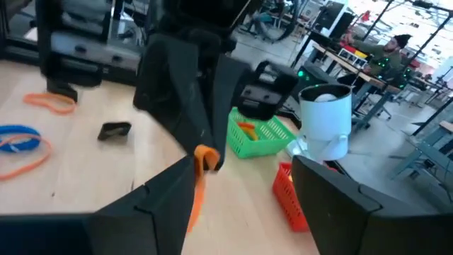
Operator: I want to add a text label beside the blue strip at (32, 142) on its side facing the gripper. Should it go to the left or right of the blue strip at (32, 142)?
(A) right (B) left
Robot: (A) right
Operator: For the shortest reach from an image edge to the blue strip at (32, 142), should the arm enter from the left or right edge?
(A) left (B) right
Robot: (A) left
